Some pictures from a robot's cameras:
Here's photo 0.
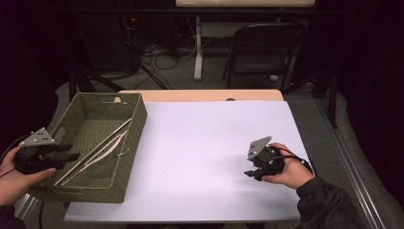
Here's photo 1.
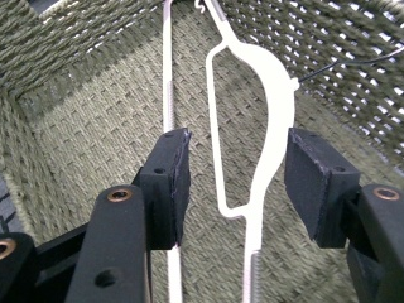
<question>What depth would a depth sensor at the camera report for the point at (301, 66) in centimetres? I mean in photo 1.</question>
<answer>Approximately 25.5 centimeters.</answer>
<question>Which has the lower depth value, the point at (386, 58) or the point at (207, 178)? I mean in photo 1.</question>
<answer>Going with the point at (386, 58).</answer>
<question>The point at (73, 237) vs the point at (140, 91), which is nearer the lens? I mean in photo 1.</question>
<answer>It's the point at (73, 237).</answer>
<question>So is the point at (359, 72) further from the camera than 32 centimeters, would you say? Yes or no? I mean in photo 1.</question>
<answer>no</answer>
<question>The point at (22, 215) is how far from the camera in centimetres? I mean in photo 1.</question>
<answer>Around 20.3 centimeters.</answer>
